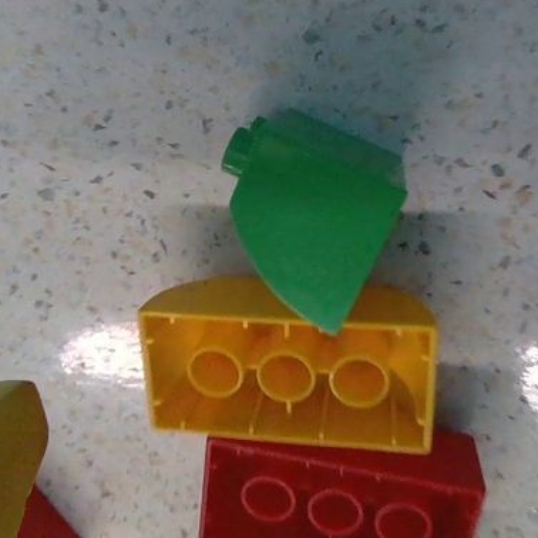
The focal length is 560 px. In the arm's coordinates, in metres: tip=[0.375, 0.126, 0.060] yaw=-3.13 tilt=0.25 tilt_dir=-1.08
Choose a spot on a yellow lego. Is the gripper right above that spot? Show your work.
Yellow lego: at (286, 363)
Going straight down, the gripper lands at: (334, 328)
Error right in the image ≈ -0.010 m
Error up in the image ≈ -0.010 m
Image right, in the arm's axes = (cos(yaw), sin(yaw)) = (cos(-3.13), sin(-3.13)) = (-1.000, -0.012)
Image up, in the arm's axes = (-sin(yaw), cos(yaw)) = (0.012, -1.000)
Move = error right · image right + error up · image up = -0.010 · (-1.000, -0.012) + (-0.010) · (0.012, -1.000) = (0.010, 0.010) m
New position = tip + move = (0.375, 0.126) + (0.010, 0.010) = (0.385, 0.136) m
Length of the move = √(0.010² + 0.010²) = 0.014 m
Lined up (within 0.02 m)? 0.014 < 0.02, so yes
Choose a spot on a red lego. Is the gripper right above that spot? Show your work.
Red lego: at (342, 490)
Going straight down, the gripper lands at: (334, 328)
Error right in the image ≈ 0.003 m
Error up in the image ≈ -0.039 m
Image right, in the arm's axes = (cos(yaw), sin(yaw)) = (cos(-3.13), sin(-3.13)) = (-1.000, -0.012)
Image up, in the arm's axes = (-sin(yaw), cos(yaw)) = (0.012, -1.000)
Move = error right · image right + error up · image up = 0.003 · (-1.000, -0.012) + (-0.039) · (0.012, -1.000) = (-0.003, 0.039) m
New position = tip + move = (0.375, 0.126) + (-0.003, 0.039) = (0.372, 0.165) m
Length of the move = √((-0.003)² + 0.039²) = 0.039 m
Lined up (within 0.02 m)? 0.039 ≥ 0.02, so no
